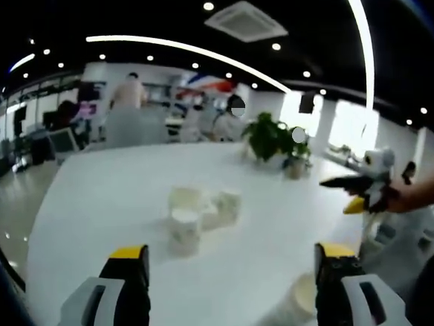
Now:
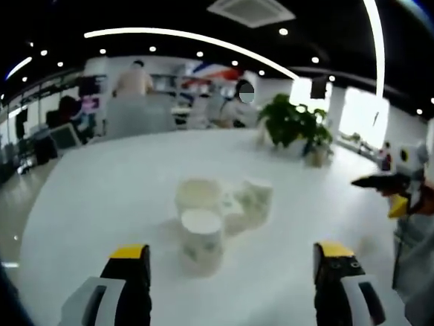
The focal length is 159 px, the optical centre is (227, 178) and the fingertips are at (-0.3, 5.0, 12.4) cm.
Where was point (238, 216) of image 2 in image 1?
[212, 216]
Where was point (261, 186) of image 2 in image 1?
[233, 193]
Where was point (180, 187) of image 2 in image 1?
[172, 192]
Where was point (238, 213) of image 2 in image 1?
[213, 214]
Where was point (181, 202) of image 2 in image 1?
[173, 202]
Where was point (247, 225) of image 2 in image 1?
[220, 224]
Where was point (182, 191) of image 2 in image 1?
[174, 194]
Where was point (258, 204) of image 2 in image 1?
[230, 207]
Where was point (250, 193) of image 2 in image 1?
[223, 199]
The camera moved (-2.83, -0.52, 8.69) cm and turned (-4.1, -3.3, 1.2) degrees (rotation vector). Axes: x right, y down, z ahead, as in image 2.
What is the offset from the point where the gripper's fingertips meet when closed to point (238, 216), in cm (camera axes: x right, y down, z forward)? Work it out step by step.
Same point in image 1: (212, 216)
Lens distortion: small
Corrected for the turn = (212, 216) rotated by (4.1, 3.3, -1.2) degrees = (222, 204)
Shift in x = 222 - 238 = -16 px
Pixels from centre = 222 - 227 = -5 px
Depth = (focal length * move right - pixels from centre * move ahead) / shift = (159 * (-2.83) - (-5) * 8.69) / (-16) = (-449.97 - (-43.45)) / (-16) = -406.52 / (-16) = 25.4 cm
Right of the camera = (x - centre x) * depth / focal length = (238 - 227) * 25.4 / 159 = 1.8 cm
Down from the camera = (y - centre y) * depth / focal length = (216 - 178) * 25.4 / 159 = 6.1 cm
Offset = (right, down, depth) - fingertips = (1.8, 6.1, 25.4) - (-0.3, 5.0, 12.4) = (2.1, 1.1, 13.0) cm
Between the fingers? no
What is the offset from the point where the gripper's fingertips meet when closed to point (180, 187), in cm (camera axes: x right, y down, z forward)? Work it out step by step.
Same point in image 1: (172, 192)
Lens distortion: small
Corrected for the turn = (172, 192) rotated by (4.1, 3.3, -1.2) degrees = (182, 181)
Shift in y = 181 - 187 = -6 px, too small to triangulate
Estimated depth: about 25.4 cm
Right of the camera: about -7.9 cm
Down from the camera: about 1.5 cm
Offset = (right, down, depth) - fingertips = (-7.9, 1.5, 25.4) - (-0.3, 5.0, 12.4) = (-7.6, -3.5, 13.0) cm
Between the fingers? no
